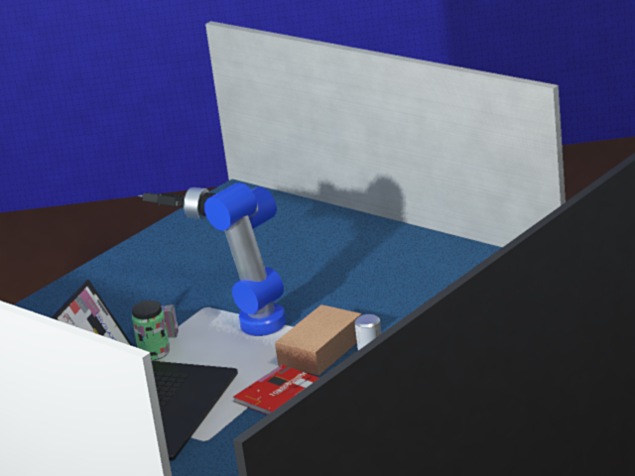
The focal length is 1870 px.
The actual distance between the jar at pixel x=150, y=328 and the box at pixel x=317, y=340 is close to 38 cm.
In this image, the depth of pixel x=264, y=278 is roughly 416 cm.
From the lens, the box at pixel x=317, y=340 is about 402 cm away.
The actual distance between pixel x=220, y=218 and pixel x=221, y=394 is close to 40 cm.
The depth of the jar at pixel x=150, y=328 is 411 cm.
